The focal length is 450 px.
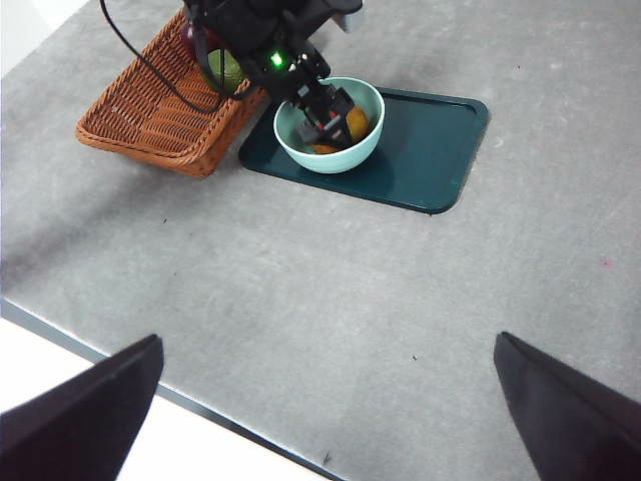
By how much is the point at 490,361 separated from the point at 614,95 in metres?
0.338

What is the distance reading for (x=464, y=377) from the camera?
0.371 m

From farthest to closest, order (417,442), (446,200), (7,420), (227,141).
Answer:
(227,141) > (446,200) > (417,442) > (7,420)

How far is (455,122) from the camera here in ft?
1.691

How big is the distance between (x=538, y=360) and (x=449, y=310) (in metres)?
0.309

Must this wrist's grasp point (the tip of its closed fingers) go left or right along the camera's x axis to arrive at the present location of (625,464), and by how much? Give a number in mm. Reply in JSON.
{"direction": "right", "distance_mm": 49}

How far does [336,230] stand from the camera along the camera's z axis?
47.3 cm

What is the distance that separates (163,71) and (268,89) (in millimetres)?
274

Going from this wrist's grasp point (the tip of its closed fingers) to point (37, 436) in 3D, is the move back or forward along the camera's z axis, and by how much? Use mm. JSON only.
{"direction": "back", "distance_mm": 46}

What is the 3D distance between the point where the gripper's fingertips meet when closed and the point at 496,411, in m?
0.284

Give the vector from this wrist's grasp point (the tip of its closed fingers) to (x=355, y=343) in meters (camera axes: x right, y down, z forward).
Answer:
(0.023, 0.063, 0.280)

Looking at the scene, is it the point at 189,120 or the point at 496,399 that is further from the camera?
the point at 189,120

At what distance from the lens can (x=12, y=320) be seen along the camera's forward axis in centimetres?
49.1

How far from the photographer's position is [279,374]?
401mm

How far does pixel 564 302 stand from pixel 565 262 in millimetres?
40

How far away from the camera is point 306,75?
0.422 m

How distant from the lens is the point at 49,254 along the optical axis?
530 millimetres

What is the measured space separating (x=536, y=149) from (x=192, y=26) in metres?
0.360

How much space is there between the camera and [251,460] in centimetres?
36.9

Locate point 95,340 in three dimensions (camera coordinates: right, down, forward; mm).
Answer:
(-234, 101, 456)

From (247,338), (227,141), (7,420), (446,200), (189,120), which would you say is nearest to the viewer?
(7,420)

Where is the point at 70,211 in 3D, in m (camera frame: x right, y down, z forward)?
(-0.318, -0.034, 0.561)

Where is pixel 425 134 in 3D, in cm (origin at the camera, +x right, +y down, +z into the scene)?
(11.0, -11.9, 51.5)

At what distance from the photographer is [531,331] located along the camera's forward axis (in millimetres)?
380

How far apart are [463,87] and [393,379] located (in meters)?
0.361

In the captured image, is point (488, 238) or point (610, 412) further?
point (488, 238)

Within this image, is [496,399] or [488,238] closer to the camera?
[496,399]
